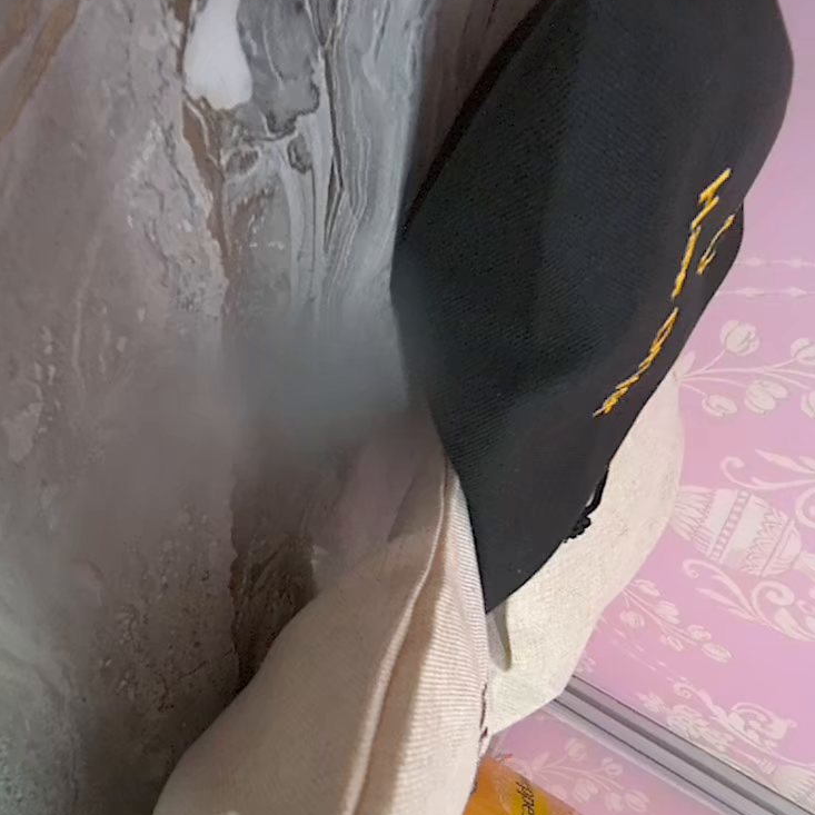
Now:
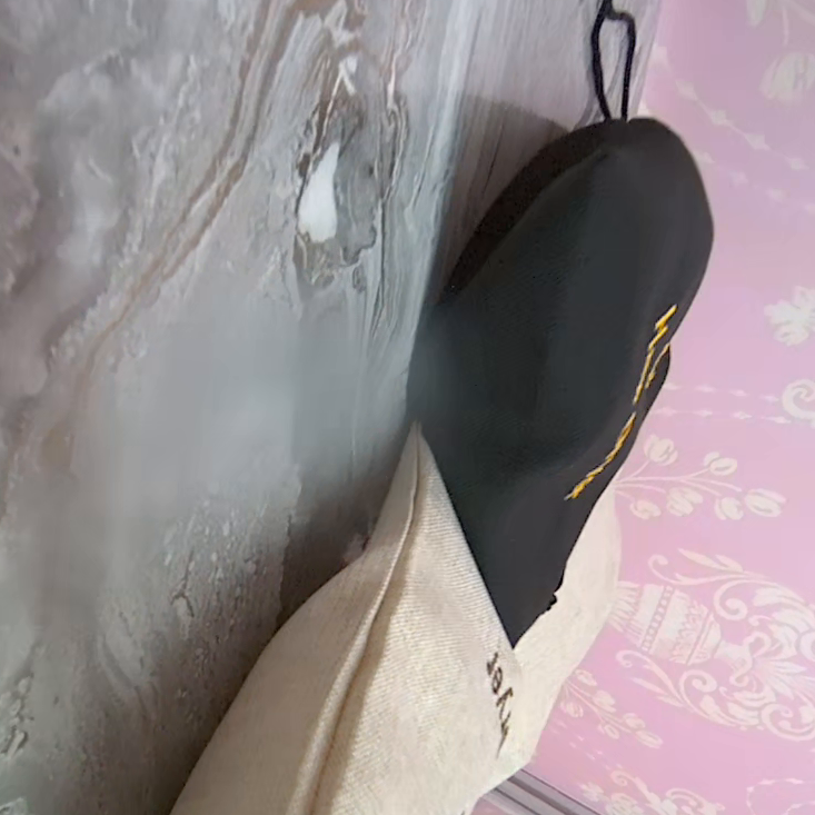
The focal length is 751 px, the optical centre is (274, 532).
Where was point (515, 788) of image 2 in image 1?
[570, 697]
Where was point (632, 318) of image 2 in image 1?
[663, 190]
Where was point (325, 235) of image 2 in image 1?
[233, 99]
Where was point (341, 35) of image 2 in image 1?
out of view
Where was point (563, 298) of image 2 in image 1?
[557, 168]
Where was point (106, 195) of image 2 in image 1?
out of view
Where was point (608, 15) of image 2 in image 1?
out of view
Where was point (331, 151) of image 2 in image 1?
out of view
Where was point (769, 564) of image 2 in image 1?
out of view
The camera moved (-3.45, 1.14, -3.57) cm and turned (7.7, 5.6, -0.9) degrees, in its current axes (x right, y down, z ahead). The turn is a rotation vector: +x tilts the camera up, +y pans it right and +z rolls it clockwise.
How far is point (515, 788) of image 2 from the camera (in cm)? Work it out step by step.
Same point in image 1: (570, 697)
Lens distortion: small, but non-square pixels can throw off triangulation
Estimated depth ≈ 89.2 cm
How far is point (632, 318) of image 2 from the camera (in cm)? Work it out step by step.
Same point in image 1: (663, 190)
Lens distortion: small, but non-square pixels can throw off triangulation
Estimated depth ≈ 22.1 cm
